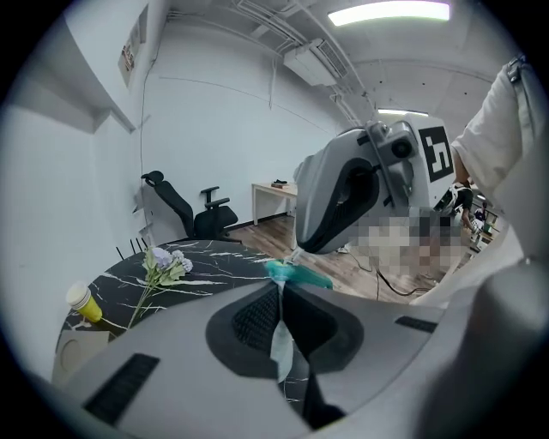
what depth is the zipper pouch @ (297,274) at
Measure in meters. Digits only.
0.107

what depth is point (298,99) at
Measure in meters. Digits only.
2.034

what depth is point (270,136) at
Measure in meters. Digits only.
1.970

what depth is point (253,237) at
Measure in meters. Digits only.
1.986

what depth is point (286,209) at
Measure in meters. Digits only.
2.919

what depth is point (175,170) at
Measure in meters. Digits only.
1.233

